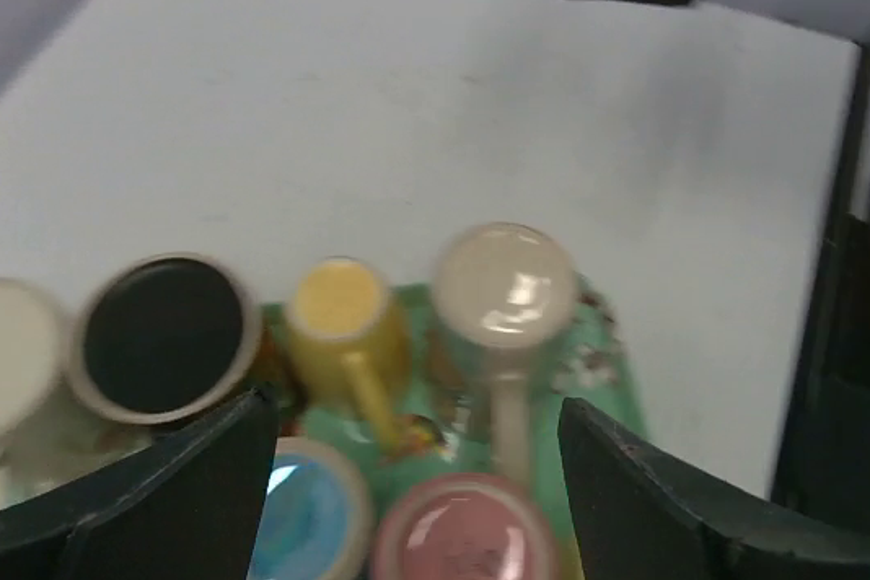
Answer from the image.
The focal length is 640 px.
1. If the pale yellow cup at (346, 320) tows the mug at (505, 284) behind it, which way is the pair heading in the image, left or right?
Left
2. If the mug were pushed directly away from the handle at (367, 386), would it move to the left or right in the image?
Right
3. If I crop the image to keep only what lies left of the gripper, will the pale yellow cup still be in the crop?
Yes
